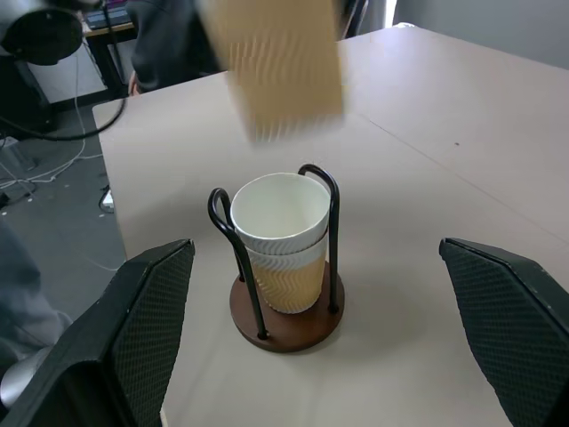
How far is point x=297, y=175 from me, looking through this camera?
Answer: Estimated at 0.267 metres.
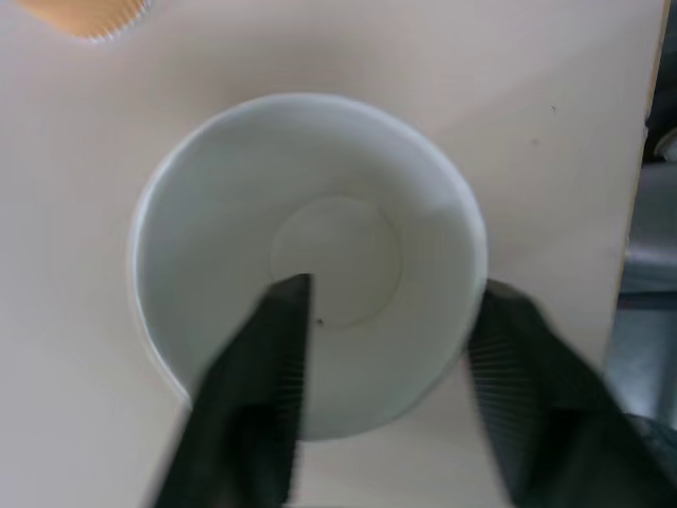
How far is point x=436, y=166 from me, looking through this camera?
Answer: Estimated at 0.081 metres.
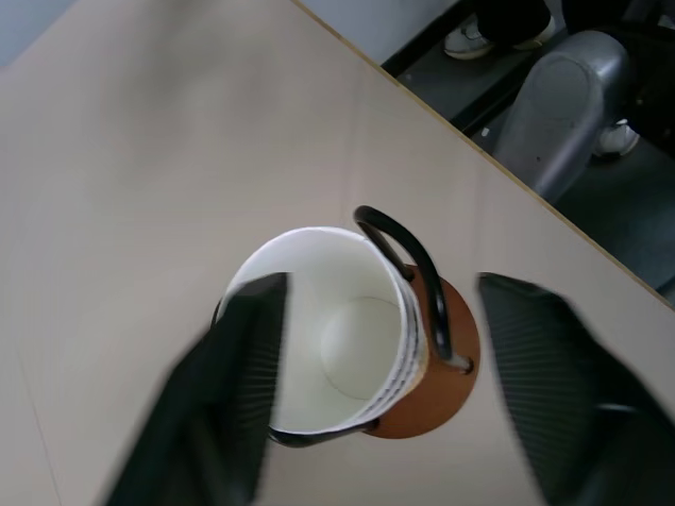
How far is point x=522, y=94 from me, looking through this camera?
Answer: Estimated at 0.409 metres.
